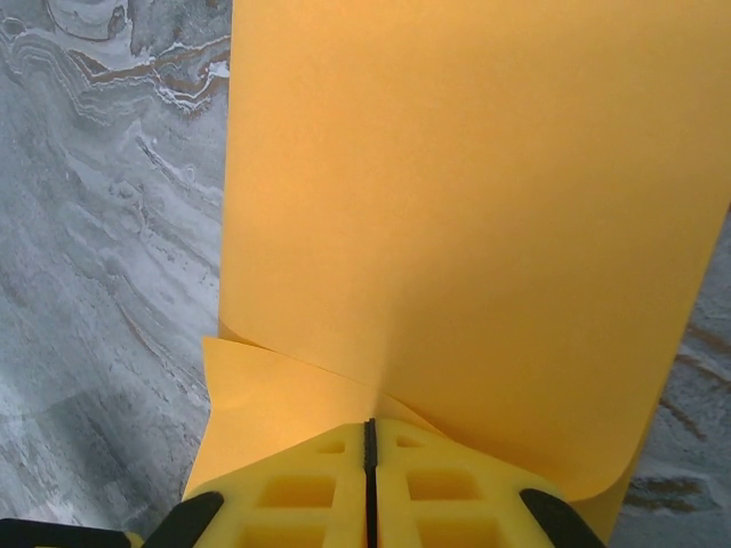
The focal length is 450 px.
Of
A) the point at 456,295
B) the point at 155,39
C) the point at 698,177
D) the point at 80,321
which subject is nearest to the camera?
the point at 698,177

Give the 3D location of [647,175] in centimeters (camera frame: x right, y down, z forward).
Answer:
(3.9, -1.4, 6.2)

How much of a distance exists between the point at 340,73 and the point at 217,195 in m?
0.046

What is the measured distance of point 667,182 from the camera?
6.1cm

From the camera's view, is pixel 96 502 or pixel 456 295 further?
pixel 96 502

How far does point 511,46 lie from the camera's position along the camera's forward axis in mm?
69

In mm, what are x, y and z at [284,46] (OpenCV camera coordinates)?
(-17, -47, 92)

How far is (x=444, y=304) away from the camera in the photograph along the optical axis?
82 mm

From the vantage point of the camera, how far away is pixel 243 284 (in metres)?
0.111

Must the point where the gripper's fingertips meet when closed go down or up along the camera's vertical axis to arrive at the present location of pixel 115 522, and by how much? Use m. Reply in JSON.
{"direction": "down", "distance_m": 0.063}

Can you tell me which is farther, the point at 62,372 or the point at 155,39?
the point at 62,372

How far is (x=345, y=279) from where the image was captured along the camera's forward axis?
93 millimetres

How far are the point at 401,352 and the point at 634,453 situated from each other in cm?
4.2

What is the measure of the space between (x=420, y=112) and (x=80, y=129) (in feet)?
0.398

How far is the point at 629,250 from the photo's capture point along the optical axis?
64mm

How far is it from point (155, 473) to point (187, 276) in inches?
3.01

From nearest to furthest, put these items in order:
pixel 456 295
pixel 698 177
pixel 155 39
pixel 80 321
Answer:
pixel 698 177
pixel 456 295
pixel 155 39
pixel 80 321

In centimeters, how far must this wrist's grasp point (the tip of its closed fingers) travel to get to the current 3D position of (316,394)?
1.7

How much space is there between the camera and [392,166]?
83 mm

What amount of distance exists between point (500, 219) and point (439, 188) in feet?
0.040

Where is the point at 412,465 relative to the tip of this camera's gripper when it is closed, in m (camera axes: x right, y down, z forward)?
(0.006, -0.005, -0.022)

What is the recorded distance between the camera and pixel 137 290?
0.456 ft

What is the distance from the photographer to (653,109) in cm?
6.0

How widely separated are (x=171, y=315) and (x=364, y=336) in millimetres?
69

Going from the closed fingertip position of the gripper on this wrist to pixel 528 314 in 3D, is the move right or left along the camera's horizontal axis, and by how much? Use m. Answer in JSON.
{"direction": "right", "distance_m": 0.026}

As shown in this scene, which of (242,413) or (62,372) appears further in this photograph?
(62,372)

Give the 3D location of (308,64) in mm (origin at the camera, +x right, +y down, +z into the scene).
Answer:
(-12, -42, 90)
